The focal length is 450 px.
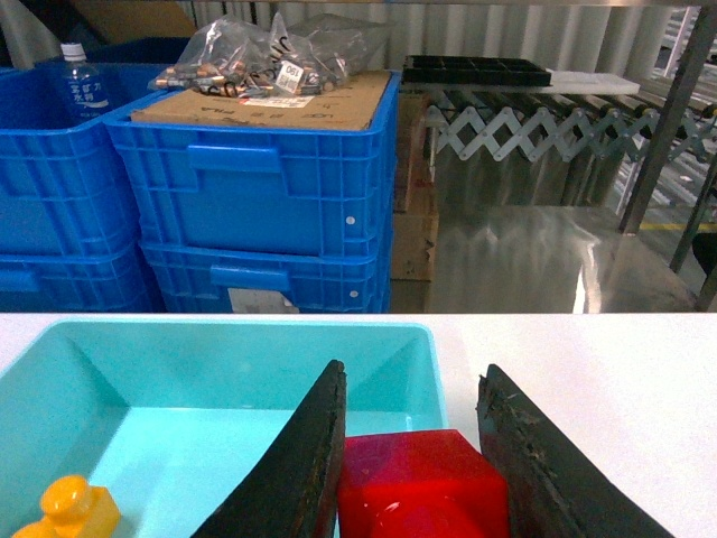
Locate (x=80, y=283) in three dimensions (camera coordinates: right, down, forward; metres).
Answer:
(-0.369, 0.003, 0.584)

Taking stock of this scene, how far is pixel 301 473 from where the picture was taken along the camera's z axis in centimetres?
6.8

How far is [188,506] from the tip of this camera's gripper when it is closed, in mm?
323

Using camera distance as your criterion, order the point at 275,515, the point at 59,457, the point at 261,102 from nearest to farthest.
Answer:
the point at 275,515
the point at 59,457
the point at 261,102

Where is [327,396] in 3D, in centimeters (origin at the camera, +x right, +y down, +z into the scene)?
(-0.7, 2.2, 8.5)

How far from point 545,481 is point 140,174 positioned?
1.906 ft

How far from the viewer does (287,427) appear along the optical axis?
78 mm

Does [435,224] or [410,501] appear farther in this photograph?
[435,224]

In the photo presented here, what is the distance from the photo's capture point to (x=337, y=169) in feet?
1.672

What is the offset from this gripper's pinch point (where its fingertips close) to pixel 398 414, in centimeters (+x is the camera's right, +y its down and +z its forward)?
(2.2, 10.0, 31.3)

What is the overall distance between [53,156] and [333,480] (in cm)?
56.8

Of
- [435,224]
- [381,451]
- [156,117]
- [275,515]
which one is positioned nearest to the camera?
[275,515]

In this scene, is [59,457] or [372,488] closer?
[372,488]

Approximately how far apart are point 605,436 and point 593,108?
1293mm

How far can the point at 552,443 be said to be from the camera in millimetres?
74

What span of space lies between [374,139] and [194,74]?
36.0 centimetres

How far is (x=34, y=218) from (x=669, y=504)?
71.2cm

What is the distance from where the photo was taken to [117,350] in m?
0.391

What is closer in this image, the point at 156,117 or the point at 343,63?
the point at 156,117

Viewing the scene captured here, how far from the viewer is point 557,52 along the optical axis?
184.5 centimetres

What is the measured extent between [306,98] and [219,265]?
0.297 meters

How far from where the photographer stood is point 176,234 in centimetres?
58.3

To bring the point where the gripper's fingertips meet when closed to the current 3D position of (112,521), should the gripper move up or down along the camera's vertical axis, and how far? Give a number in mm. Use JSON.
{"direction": "down", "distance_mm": 150}

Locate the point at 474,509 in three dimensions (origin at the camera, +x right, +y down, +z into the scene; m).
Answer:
(0.019, 0.039, 0.077)

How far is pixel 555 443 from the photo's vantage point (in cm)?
7.4

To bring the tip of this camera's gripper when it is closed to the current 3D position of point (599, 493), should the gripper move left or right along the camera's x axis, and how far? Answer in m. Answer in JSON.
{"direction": "right", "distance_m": 0.026}

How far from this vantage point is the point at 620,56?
185.5 cm
